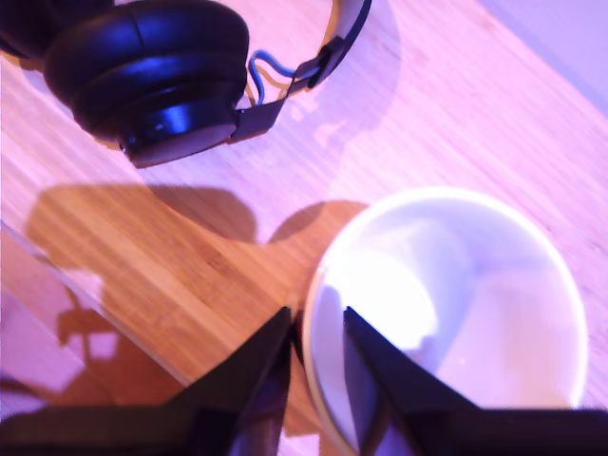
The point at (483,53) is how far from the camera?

26 cm

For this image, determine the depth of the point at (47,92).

20 cm

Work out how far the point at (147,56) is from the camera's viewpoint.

14 cm

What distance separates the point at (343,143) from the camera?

23 cm

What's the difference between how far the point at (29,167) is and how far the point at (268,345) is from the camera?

8 cm

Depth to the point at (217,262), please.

20 cm

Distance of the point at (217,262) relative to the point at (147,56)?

9 cm

